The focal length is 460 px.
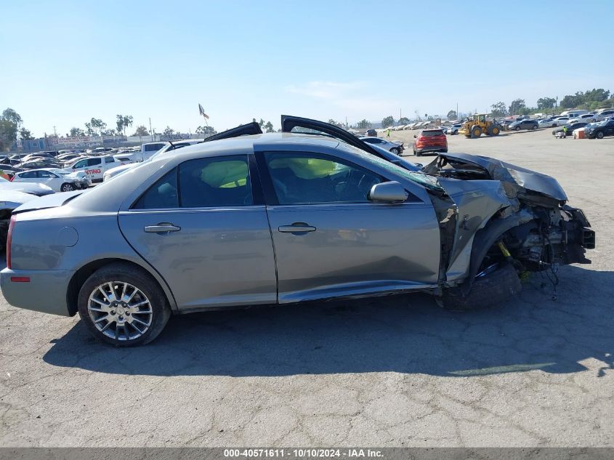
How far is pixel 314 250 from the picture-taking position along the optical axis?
12.3 feet

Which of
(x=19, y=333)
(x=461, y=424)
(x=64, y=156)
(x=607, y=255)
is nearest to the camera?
(x=461, y=424)

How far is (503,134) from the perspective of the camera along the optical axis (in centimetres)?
5322

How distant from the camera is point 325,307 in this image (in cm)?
456

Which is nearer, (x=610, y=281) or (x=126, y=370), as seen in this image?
(x=126, y=370)

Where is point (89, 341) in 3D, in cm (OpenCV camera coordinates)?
(-195, 101, 413)

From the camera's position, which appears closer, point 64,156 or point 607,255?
point 607,255

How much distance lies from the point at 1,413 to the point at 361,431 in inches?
96.5

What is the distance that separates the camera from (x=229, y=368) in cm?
357

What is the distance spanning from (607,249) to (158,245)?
5.62m

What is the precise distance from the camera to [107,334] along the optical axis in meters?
3.92

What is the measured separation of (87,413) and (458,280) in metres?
3.10

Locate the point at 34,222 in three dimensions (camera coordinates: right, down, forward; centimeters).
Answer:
(-230, -6, 388)

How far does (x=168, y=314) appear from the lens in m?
3.96

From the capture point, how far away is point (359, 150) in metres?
4.39

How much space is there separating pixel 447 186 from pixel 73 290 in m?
3.45

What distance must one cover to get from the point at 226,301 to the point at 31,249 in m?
1.69

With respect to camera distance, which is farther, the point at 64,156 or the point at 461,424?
the point at 64,156

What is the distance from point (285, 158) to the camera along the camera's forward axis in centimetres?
396

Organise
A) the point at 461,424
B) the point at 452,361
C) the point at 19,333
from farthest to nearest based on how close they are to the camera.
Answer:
the point at 19,333
the point at 452,361
the point at 461,424

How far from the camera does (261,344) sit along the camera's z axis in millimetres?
3914

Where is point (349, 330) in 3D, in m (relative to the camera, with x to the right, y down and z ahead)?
(0.37, 0.89, 4.07)

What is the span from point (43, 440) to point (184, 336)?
4.74ft
